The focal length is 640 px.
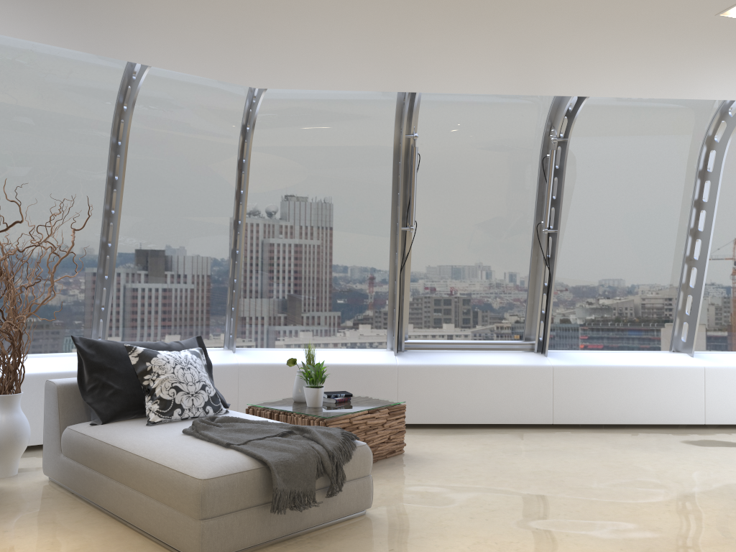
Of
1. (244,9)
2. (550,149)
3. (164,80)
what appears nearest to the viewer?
(244,9)

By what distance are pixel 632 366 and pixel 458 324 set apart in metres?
1.77

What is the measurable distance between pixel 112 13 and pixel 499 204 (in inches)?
157

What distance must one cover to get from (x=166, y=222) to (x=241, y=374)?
1.61m

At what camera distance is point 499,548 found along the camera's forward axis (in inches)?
128

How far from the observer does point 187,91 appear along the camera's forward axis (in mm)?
5580

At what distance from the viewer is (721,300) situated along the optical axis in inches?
267

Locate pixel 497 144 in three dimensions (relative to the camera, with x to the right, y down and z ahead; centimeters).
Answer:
(127, -129, 625)

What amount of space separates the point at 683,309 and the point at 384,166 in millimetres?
3519

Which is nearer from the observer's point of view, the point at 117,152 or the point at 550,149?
the point at 117,152

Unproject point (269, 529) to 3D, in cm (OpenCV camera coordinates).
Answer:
(-50, 128, 322)

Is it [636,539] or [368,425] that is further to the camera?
[368,425]

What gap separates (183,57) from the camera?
14.3 ft

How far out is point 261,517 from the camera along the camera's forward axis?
319cm

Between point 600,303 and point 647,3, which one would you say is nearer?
point 647,3

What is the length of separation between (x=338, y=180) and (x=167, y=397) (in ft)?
9.67

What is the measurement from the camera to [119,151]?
5436 mm

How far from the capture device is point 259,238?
252 inches

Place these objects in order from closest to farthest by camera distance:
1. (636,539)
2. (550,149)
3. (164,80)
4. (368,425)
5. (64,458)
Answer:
(636,539)
(64,458)
(368,425)
(164,80)
(550,149)

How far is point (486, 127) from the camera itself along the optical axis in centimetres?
616

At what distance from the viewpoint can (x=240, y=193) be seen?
6228 millimetres

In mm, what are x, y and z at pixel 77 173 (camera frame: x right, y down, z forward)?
(-2477, -872, 5429)

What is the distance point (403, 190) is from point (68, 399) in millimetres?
3532
